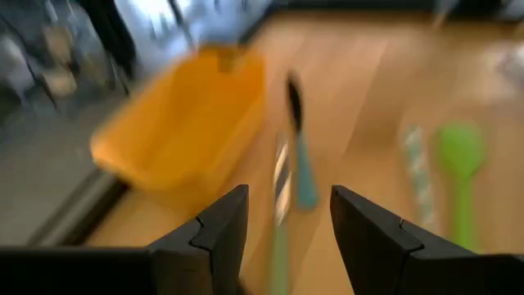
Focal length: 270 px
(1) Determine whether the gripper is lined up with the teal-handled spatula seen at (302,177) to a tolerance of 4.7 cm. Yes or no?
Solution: no
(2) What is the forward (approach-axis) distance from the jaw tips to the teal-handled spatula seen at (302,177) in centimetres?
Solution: 17.7 cm.
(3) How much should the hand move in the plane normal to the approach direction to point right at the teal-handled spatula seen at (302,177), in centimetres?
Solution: Right: 3.2 cm and down: 7.7 cm.
